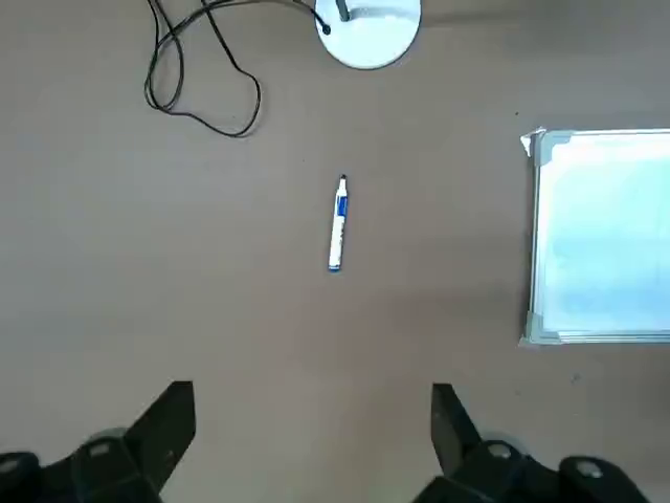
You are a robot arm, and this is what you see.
Estimate how much forward motion is left before the fingertips draw even with the marker at pixel <340, 196>. [cm] Leave out the unit. -> 42.9
The marker at pixel <340, 196> is the target. How far do I shift sideways and vertically to align? [cm] -> right by 0.6; up by 8.2
